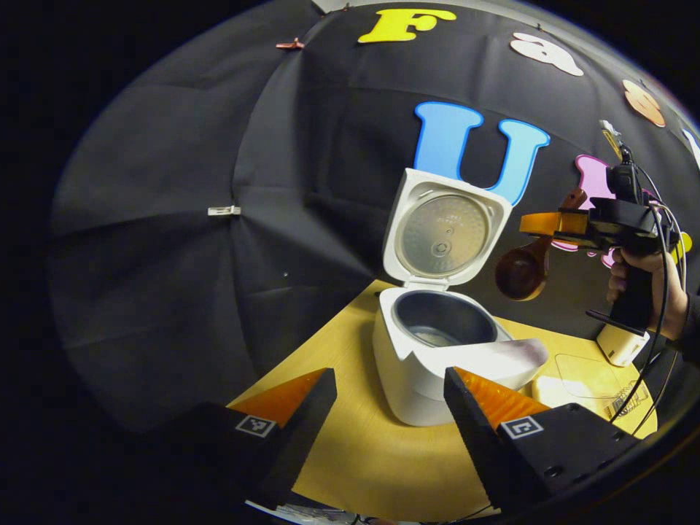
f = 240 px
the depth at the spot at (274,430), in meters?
roughly 0.066 m

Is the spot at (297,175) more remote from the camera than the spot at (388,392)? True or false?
true

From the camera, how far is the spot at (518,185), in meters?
roughly 0.424 m

